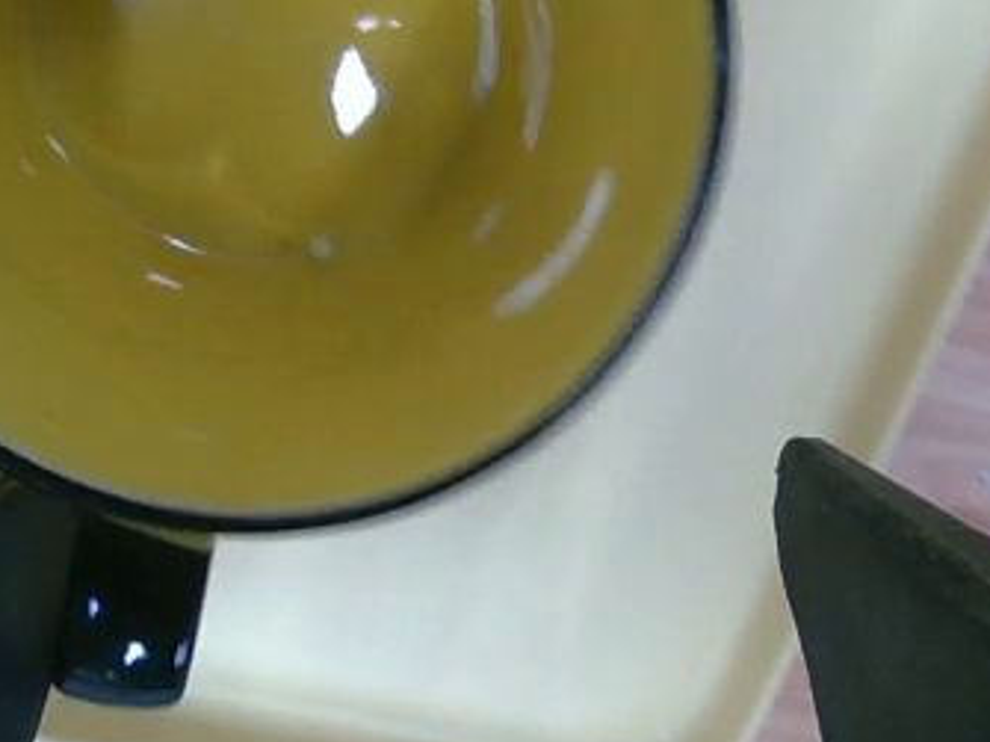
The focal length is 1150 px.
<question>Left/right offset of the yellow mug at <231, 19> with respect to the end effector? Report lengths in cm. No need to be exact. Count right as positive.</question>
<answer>-3</answer>
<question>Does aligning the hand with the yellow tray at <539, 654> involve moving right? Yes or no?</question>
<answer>Yes</answer>
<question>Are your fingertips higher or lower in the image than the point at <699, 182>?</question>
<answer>Lower</answer>
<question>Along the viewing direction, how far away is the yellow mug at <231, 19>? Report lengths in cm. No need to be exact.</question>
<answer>18</answer>
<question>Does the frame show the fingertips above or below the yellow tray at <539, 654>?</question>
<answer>Above</answer>
